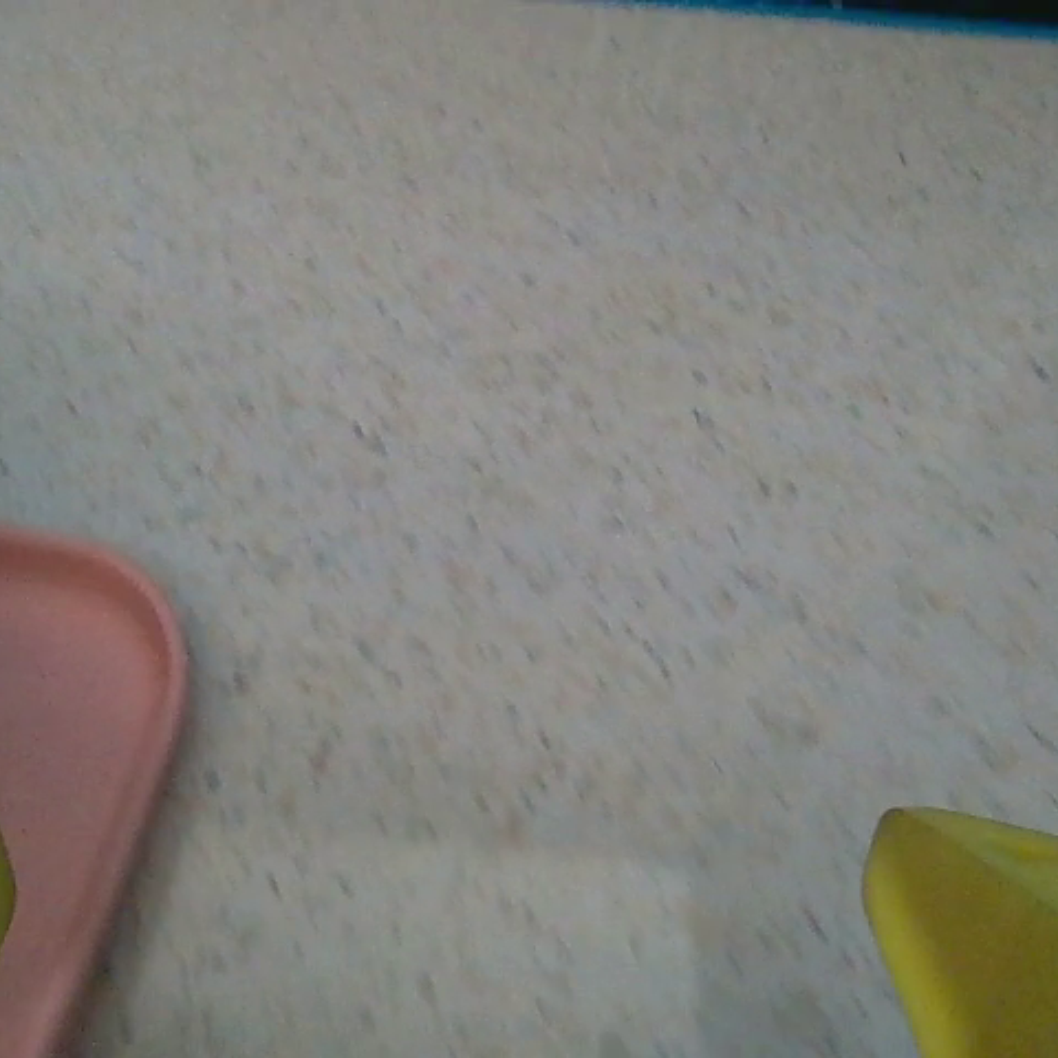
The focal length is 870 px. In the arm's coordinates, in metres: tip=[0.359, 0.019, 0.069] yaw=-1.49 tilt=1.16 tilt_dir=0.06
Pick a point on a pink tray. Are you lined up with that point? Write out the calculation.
Pink tray: pixel (29, 710)
Where the gripper would land if lowered vertically: (412, 988)
Gap right in the picture ≈ -0.073 m
Gap up in the picture ≈ 0.045 m
Picture right, in the arm's axes = (cos(yaw), sin(yaw)) = (cos(-1.49), sin(-1.49)) = (0.081, -0.997)
Picture up, in the arm's axes = (-sin(yaw), cos(yaw)) = (0.997, 0.081)
Move = gap right × picture right + gap up × picture up = -0.073 × (0.081, -0.997) + 0.045 × (0.997, 0.081) = (0.039, 0.076) m
Goal = tip + move = (0.359, 0.019) + (0.039, 0.076) = (0.398, 0.095) m
Distance to move = √(0.039² + 0.076²) = 0.085 m
Lined up (within 0.02 m)? 0.085 ≥ 0.02, so no
